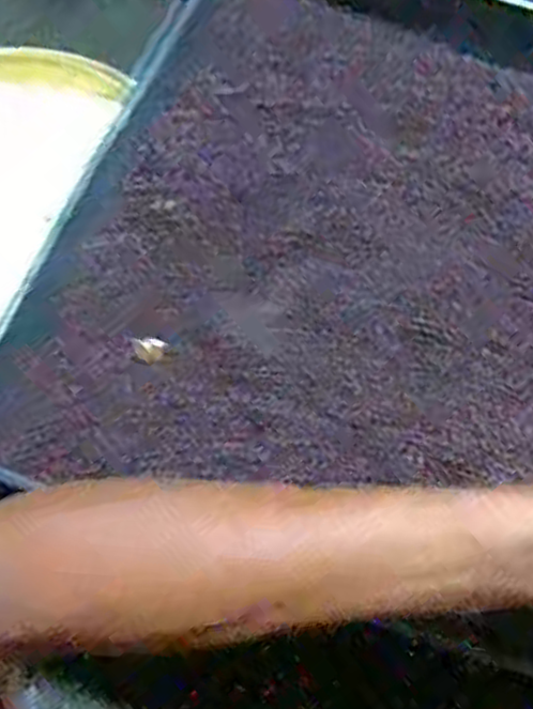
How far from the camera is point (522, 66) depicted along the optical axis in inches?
25.20

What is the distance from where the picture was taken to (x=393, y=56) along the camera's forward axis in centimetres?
65.1

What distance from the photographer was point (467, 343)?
540mm

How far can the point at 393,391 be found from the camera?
531mm

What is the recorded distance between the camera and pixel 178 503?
0.35 m

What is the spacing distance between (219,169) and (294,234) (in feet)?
0.24

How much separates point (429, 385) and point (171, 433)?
0.17m

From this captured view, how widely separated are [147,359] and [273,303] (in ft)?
0.31

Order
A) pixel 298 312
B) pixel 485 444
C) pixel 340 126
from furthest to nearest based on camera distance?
1. pixel 340 126
2. pixel 298 312
3. pixel 485 444

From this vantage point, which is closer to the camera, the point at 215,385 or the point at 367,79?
the point at 215,385

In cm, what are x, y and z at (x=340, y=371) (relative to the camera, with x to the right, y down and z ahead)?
(5.1, 1.2, 54.1)

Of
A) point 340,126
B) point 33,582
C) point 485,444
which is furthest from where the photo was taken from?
point 340,126

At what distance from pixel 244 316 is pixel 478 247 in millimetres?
177

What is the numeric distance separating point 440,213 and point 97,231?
0.24 meters

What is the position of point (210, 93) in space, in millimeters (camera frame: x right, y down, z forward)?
(-39, -189, 613)

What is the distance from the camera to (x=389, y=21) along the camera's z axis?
0.65m

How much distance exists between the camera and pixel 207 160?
1.968 ft

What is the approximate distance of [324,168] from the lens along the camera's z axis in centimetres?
60.7

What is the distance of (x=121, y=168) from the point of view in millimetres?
584

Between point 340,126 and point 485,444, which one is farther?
point 340,126

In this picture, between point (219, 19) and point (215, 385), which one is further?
point (219, 19)

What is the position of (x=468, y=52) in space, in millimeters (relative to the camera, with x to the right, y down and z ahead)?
(161, -238, 641)

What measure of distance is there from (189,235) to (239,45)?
0.530ft
